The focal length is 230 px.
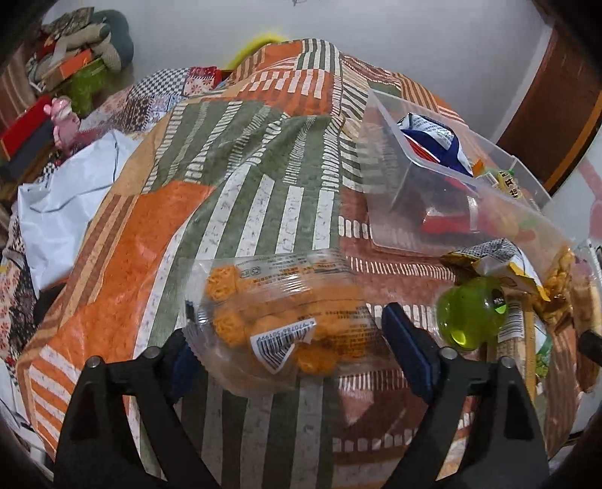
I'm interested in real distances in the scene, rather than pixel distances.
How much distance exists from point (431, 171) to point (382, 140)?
0.178ft

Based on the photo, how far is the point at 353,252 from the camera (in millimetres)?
155

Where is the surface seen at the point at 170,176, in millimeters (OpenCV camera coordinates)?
(-118, -59, 178)

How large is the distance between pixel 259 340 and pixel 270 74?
1.627 ft

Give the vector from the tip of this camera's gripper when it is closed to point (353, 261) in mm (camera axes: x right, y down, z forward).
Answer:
(35, -23, 20)

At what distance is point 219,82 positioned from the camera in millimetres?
639

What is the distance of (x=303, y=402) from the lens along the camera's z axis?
8.9cm

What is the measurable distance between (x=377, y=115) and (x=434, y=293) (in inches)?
5.34

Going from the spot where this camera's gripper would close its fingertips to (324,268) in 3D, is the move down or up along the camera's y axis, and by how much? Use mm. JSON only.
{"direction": "up", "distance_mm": 23}

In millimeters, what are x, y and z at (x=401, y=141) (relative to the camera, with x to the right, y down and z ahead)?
(54, -55, 109)

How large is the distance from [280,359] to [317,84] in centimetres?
45.1

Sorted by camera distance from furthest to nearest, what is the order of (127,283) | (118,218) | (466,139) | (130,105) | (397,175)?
(130,105), (466,139), (118,218), (127,283), (397,175)

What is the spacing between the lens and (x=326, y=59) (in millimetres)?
407

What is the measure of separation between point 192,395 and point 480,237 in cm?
20.6

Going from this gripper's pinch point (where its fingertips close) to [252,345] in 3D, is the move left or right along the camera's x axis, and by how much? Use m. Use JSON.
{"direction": "left", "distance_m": 0.018}

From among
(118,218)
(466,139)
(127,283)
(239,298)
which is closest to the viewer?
(239,298)

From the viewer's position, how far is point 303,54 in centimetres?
42.6

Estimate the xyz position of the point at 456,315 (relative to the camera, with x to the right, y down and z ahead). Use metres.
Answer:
(0.096, 0.045, 0.115)

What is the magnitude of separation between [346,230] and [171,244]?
119mm

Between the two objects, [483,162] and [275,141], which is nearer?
[275,141]

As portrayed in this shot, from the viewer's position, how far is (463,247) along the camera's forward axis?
147 millimetres

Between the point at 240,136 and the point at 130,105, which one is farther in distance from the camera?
the point at 130,105

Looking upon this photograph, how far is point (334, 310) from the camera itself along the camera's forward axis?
0.092m

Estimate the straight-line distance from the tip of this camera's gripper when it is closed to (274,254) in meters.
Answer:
0.036

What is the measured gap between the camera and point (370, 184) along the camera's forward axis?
0.568 feet

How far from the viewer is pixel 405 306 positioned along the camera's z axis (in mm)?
130
